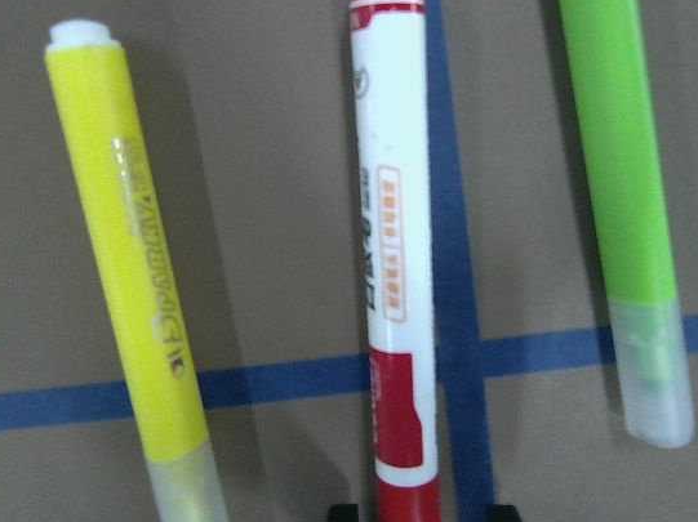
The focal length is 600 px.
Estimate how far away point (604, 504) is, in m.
0.16
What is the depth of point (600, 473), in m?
0.15
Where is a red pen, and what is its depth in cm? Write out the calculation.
Position in the image: (392, 291)
Endpoints: (363, 247), (431, 245)
Apparent size = √((431 - 363)² + (247 - 245)²) = 68 px
Real size ≈ 1.5 cm
Distance = focal length · real size / apparent size = 600 · 1.5 / 68 = 13.2 cm
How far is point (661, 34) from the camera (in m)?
0.14
